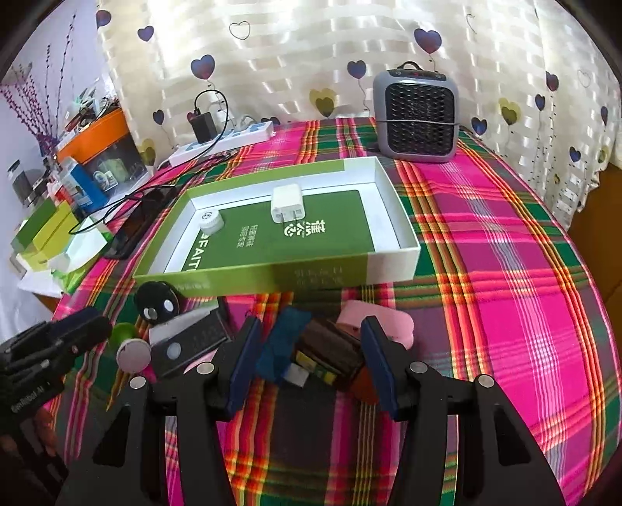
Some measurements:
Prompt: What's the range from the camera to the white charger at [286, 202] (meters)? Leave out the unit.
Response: 0.229

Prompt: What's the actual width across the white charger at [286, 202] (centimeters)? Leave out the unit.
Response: 3.2

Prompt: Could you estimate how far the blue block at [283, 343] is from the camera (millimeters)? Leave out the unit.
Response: 142

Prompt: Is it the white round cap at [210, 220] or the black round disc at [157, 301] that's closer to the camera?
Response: black round disc

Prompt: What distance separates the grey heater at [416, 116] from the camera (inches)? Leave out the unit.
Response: 9.5

